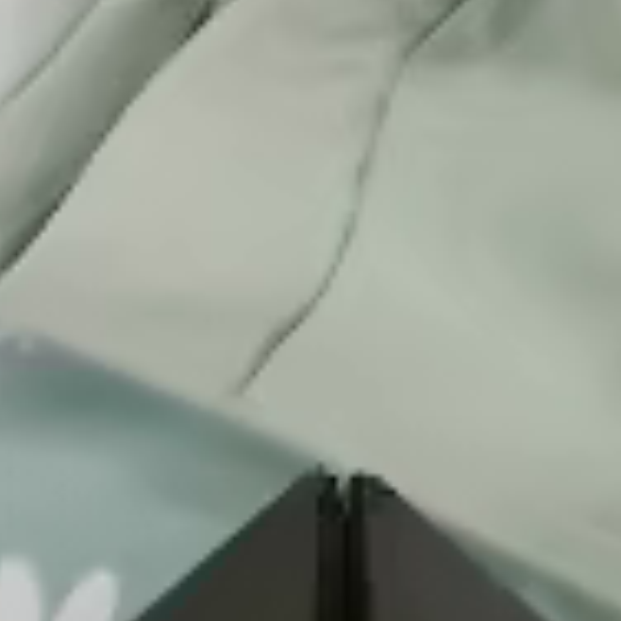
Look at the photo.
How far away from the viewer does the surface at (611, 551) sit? approximately 449 mm
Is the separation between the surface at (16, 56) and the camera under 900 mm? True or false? true
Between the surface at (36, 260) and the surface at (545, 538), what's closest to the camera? the surface at (36, 260)
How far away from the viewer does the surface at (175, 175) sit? approximately 385 mm
